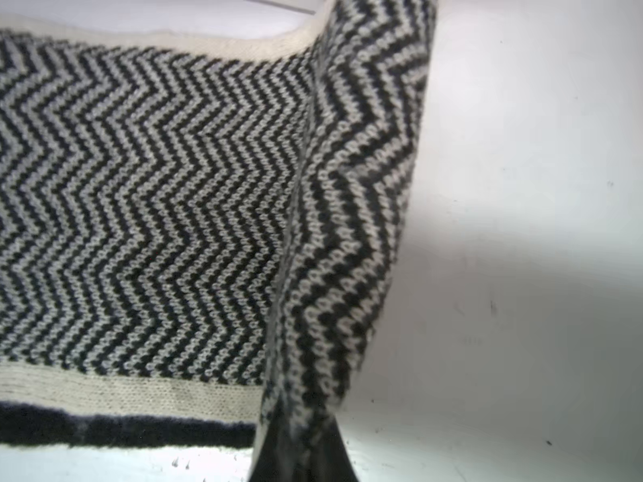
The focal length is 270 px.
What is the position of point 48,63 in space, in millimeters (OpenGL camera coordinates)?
(-166, 100, -148)

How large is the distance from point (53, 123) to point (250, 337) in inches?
6.23

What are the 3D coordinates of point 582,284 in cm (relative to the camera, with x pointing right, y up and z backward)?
(16.4, -2.6, -18.7)

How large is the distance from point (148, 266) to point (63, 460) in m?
0.10

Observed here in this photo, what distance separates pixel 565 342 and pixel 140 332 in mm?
244

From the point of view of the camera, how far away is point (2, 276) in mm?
122

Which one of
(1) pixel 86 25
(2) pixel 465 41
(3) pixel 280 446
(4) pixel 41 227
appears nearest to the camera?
(3) pixel 280 446

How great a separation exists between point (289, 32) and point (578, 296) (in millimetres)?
247

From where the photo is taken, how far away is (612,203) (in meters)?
0.20

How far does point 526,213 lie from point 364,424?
16.2cm

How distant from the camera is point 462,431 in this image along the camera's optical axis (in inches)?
6.30

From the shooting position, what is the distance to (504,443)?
0.16 metres

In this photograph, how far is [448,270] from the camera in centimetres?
17.6

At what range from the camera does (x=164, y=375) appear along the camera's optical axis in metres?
0.13

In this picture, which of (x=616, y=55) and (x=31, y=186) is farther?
(x=616, y=55)

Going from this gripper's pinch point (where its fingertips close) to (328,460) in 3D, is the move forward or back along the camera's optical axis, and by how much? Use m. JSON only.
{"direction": "back", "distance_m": 0.033}

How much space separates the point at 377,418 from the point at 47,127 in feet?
0.79

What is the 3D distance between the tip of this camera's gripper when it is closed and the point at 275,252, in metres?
0.07

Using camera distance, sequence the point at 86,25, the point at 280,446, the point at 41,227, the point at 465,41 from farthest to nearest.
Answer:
1. the point at 465,41
2. the point at 86,25
3. the point at 41,227
4. the point at 280,446

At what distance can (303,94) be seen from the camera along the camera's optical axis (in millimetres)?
164

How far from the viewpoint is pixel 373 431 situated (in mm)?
153

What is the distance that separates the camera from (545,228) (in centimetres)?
19.1

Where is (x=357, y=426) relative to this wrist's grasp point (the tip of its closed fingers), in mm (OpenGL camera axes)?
(27, -46, -57)

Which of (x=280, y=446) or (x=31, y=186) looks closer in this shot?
(x=280, y=446)

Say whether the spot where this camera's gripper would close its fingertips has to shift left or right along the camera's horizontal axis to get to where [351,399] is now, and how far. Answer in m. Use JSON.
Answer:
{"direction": "right", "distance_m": 0.024}

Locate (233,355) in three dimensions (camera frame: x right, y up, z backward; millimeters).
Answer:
(-45, -54, -135)

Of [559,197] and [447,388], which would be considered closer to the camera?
[447,388]
